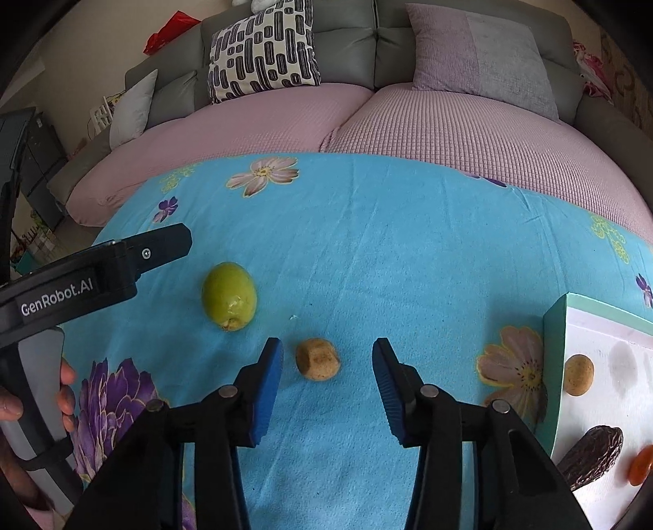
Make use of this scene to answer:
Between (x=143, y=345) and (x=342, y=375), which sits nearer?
(x=342, y=375)

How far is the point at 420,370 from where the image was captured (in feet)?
0.425

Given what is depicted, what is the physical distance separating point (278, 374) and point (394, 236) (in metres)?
0.134

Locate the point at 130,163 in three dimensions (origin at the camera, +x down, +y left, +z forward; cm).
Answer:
(-37.0, 61.4, 54.3)

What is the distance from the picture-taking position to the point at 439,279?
6.33 inches

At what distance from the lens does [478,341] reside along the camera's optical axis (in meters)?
0.132

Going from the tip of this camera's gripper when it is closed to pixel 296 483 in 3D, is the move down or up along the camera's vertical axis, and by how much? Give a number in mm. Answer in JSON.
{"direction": "down", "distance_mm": 72}

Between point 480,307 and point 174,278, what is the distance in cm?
24.8

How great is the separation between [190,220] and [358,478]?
0.275m

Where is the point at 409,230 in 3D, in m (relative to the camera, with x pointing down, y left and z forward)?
(-0.040, -0.067, 0.187)

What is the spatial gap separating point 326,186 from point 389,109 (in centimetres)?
28.6

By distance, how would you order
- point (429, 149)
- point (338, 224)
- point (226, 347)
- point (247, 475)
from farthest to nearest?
1. point (429, 149)
2. point (338, 224)
3. point (226, 347)
4. point (247, 475)

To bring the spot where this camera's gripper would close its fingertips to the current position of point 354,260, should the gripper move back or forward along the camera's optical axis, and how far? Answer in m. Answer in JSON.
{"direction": "forward", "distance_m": 0.050}

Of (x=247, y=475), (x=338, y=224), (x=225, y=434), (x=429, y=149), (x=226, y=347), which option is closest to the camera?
(x=225, y=434)

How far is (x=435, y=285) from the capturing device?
159 mm

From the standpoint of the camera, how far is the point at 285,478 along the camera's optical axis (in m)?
0.104

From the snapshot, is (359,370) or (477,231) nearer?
(359,370)

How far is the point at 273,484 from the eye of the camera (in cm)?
10.1

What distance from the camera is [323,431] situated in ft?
0.388

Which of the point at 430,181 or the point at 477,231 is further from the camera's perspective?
the point at 430,181

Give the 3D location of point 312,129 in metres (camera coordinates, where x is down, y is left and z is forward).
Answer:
(-0.271, 0.023, 0.390)

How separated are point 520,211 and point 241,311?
0.260m

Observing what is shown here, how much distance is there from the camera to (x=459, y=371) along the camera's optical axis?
0.124 metres

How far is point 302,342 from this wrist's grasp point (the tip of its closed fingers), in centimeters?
1.7

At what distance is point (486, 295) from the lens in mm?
147

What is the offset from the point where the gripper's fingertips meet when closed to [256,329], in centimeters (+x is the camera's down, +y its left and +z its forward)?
(-0.4, 4.7, 3.3)

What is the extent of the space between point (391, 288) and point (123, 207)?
1.416 ft
